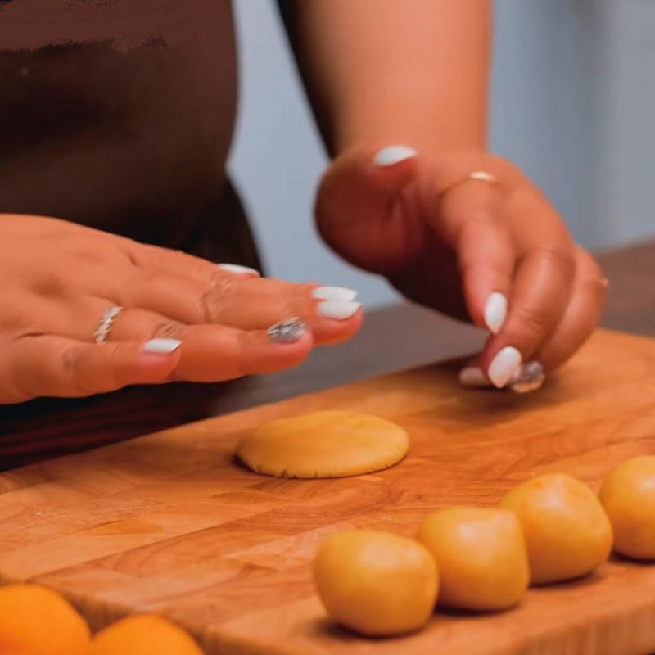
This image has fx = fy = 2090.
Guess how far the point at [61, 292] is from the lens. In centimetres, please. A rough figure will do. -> 65
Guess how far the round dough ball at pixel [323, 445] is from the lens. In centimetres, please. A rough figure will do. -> 65
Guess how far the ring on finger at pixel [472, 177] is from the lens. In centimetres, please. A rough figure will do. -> 75
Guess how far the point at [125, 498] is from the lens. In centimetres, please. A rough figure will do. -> 63
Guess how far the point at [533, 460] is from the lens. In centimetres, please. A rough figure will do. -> 65
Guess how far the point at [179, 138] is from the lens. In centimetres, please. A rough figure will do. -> 80
